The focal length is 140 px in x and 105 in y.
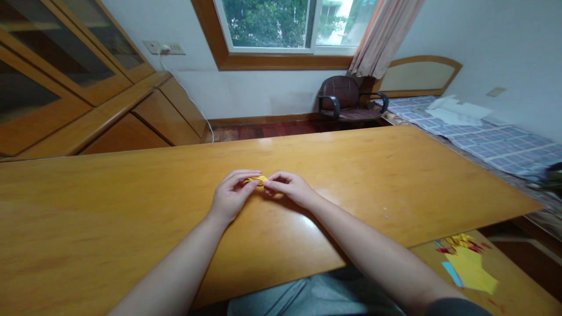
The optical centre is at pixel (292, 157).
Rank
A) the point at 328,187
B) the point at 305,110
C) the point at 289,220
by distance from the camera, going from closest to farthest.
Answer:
the point at 289,220, the point at 328,187, the point at 305,110

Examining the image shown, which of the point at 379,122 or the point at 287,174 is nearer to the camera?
the point at 287,174

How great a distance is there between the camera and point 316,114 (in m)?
1.895

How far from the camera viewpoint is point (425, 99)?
1.620m

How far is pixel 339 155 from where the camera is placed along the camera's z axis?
0.479m

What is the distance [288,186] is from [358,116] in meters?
1.331

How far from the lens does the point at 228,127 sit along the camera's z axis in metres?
1.779

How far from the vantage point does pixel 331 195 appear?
369mm

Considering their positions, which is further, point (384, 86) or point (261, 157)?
point (384, 86)

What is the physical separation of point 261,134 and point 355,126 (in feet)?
4.217

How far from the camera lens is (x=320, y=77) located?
4.970 ft

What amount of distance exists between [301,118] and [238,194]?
179.3 cm

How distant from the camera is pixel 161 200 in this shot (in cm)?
33.8

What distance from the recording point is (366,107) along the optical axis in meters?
1.574

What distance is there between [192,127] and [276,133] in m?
0.849

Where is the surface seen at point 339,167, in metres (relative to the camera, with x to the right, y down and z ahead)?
(0.151, 0.042, 0.437)

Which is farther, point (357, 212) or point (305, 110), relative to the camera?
point (305, 110)

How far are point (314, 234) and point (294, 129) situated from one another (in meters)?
1.607

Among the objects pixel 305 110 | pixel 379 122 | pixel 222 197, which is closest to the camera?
pixel 222 197

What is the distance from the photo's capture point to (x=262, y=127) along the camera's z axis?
1.739m

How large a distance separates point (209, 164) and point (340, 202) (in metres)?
0.409

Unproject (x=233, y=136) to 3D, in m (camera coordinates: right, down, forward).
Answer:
(-0.691, -0.336, 1.626)

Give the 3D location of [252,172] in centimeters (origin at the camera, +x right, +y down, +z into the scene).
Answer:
(-8.3, 4.1, 28.9)
